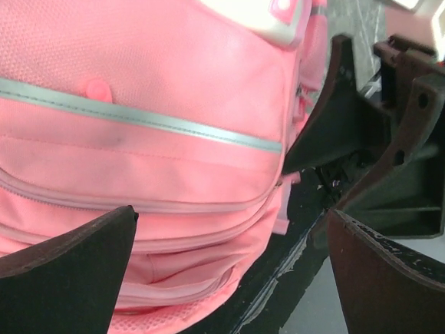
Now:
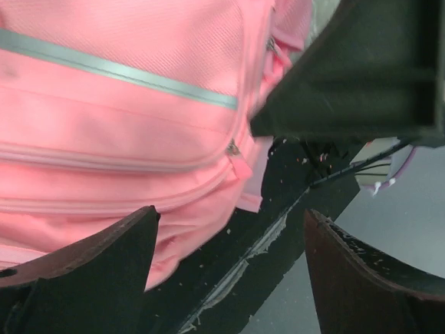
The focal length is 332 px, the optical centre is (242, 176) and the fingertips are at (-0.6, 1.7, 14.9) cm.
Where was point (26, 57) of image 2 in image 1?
[131, 125]
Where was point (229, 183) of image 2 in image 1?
[269, 212]
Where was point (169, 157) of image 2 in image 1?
[233, 198]
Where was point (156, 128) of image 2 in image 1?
[222, 174]
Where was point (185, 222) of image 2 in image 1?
[242, 250]
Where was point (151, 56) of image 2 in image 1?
[219, 114]
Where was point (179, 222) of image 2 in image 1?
[238, 251]
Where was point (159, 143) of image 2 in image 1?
[226, 187]
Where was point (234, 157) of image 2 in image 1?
[273, 191]
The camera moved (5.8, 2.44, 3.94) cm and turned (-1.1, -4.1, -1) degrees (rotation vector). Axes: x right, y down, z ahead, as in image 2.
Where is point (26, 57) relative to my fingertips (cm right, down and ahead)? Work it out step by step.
Same point in image 1: (131, 125)
Lens distortion: small
Corrected for the turn = (131, 125) rotated by (1.1, 4.1, 1) degrees = (157, 118)
Shift in x = 157 − 26 = 131 px
Pixels from centre = 157 − 242 = -85 px
Depth = (focal length × move right − pixels from centre × move ahead) ÷ shift = (332 × 5.8 − (-85) × 3.94) ÷ 131 = (1925.6 − (-334.9)) ÷ 131 = 2260.5 ÷ 131 = 17.3 cm
Right of the camera ≈ -11.4 cm
Down from the camera ≈ -6.3 cm
Offset = (right, down, depth) − fingertips = (-11.4, -6.3, 17.3) − (-0.6, 1.7, 14.9) = (-10.8, -8.0, 2.4) cm
Would the fingertips close on that exact spot? no
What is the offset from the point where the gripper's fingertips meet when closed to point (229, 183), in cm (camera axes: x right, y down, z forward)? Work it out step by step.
Same point in image 1: (269, 212)
Lens distortion: small
Corrected for the turn = (269, 212) rotated by (1.1, 4.1, 1) degrees = (292, 207)
Shift in x = 292 − 229 = 63 px
Pixels from centre = 292 − 242 = 50 px
Depth = (focal length × move right − pixels from centre × move ahead) ÷ shift = (332 × 5.8 − 50 × 3.94) ÷ 63 = (1925.6 − 197) ÷ 63 = 1728.6 ÷ 63 = 27.4 cm
Right of the camera = (x − centre x) × depth ÷ focal length = (229 − 242) × 27.4 ÷ 332 = -1.1 cm
Down from the camera = (y − centre y) × depth ÷ focal length = (183 − 176) × 27.4 ÷ 332 = 0.6 cm
Offset = (right, down, depth) − fingertips = (-1.1, 0.6, 27.4) − (-0.6, 1.7, 14.9) = (-0.5, -1.1, 12.5) cm
Would the fingertips close on that exact spot? no
